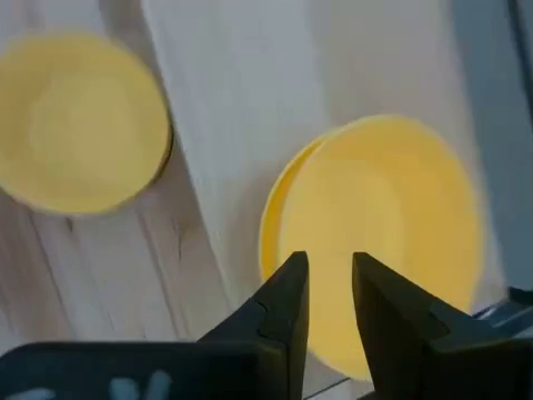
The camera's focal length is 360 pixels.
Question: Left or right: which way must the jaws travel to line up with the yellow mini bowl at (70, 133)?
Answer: left

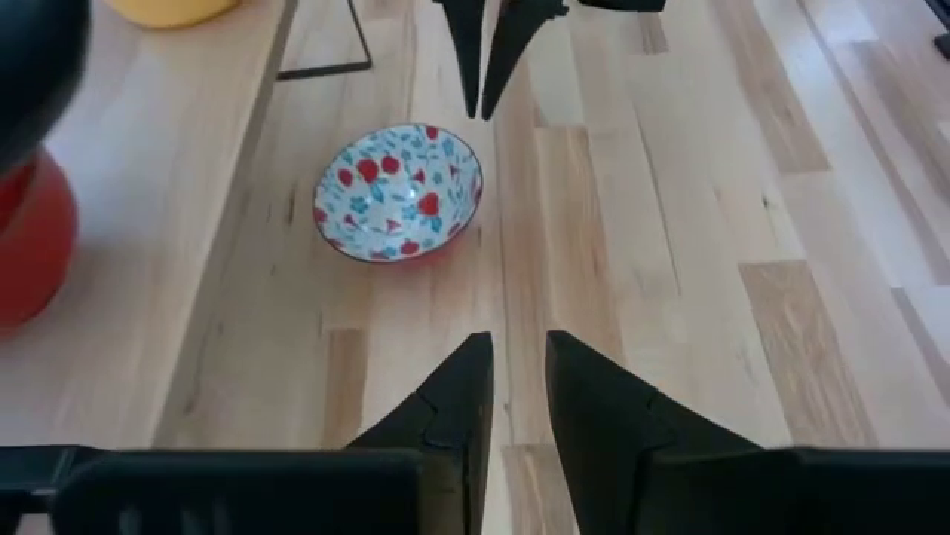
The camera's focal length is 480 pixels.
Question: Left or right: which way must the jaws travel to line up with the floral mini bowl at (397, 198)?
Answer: left

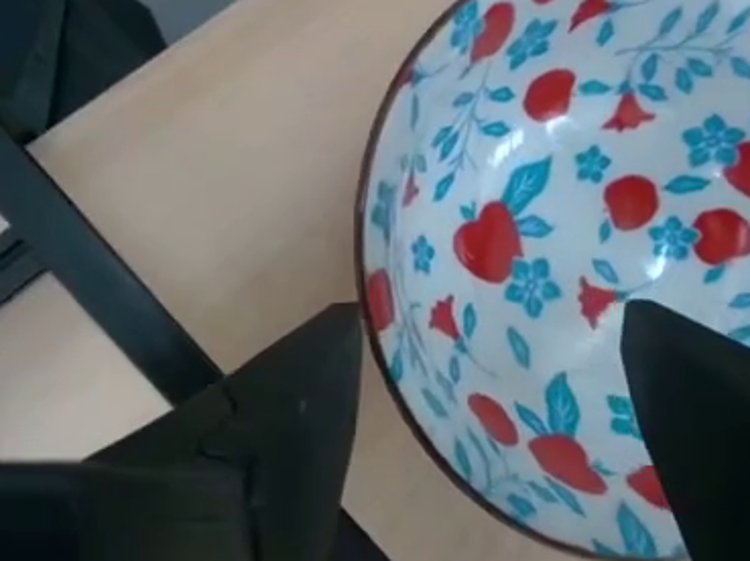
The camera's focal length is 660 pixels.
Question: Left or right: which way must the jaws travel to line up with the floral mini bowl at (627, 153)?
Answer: right

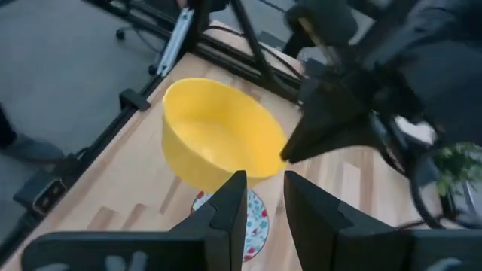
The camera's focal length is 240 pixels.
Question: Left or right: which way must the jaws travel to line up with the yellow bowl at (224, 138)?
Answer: left

